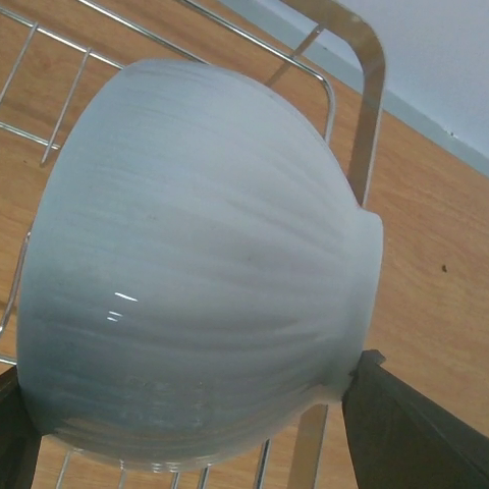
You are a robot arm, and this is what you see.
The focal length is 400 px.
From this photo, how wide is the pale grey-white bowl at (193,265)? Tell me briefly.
For the pale grey-white bowl at (193,265), the width is 7.0 cm.
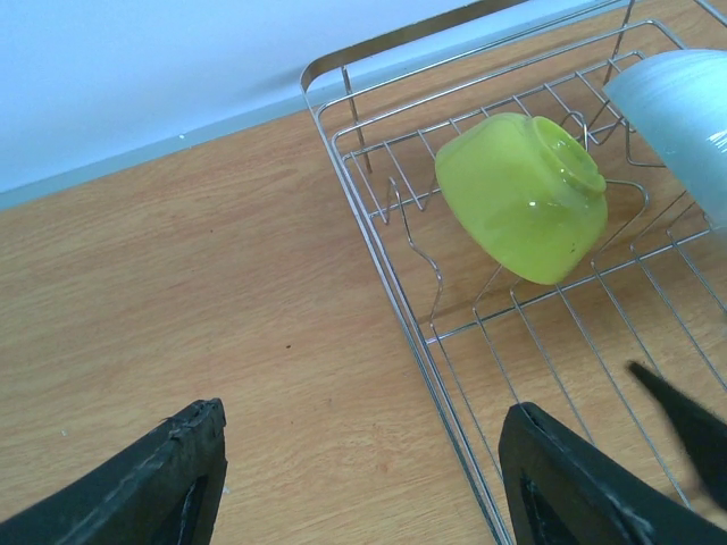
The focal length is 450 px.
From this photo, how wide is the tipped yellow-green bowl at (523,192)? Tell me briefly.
For the tipped yellow-green bowl at (523,192), the width is 9.9 cm.
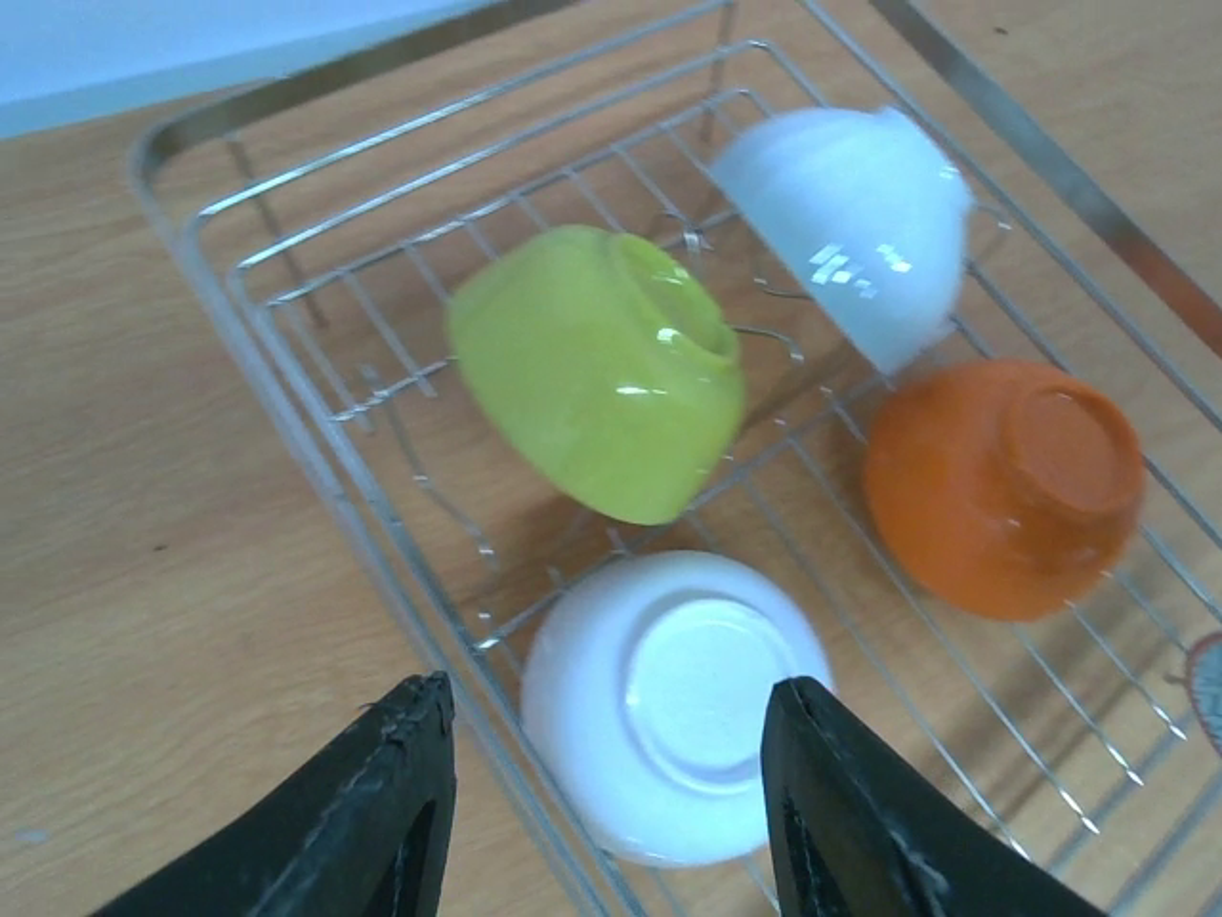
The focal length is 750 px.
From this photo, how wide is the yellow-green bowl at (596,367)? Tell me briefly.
For the yellow-green bowl at (596,367), the width is 9.9 cm.
